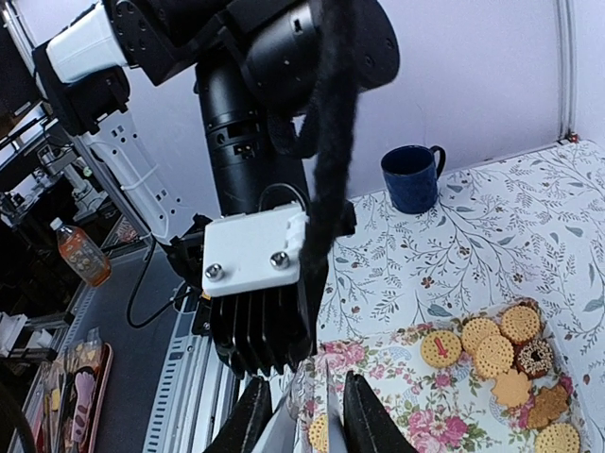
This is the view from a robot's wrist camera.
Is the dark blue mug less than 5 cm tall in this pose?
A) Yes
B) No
B)

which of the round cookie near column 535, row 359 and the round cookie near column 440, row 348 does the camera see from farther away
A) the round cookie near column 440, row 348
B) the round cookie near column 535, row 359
A)

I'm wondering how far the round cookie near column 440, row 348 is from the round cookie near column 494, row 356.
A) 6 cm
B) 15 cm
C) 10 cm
A)

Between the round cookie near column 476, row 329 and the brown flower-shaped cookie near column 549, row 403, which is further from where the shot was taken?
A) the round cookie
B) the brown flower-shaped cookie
A)

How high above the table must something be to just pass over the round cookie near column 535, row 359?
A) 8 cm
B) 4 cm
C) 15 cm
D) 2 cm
D)

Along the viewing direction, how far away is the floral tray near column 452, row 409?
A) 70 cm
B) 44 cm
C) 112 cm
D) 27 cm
D)

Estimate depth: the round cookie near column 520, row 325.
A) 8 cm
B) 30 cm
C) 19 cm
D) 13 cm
B)

